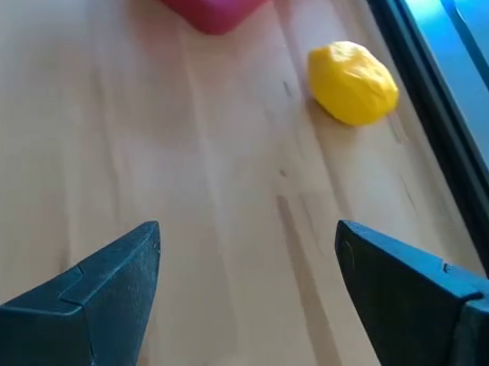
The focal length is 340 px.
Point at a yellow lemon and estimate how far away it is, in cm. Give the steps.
Position in the image: (353, 85)
Edges: (315, 49), (383, 116)
Size in the image = √((383 − 315)² + (116 − 49)²) = 95 px
True size ≈ 6.8 cm
Depth = focal length × true size / size in the image = 340 × 6.8 / 95 = 24.3 cm
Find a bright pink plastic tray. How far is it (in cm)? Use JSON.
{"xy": [213, 6], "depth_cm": 24.5}
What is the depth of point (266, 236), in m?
0.226
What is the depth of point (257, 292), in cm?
21.2
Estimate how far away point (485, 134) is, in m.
1.433
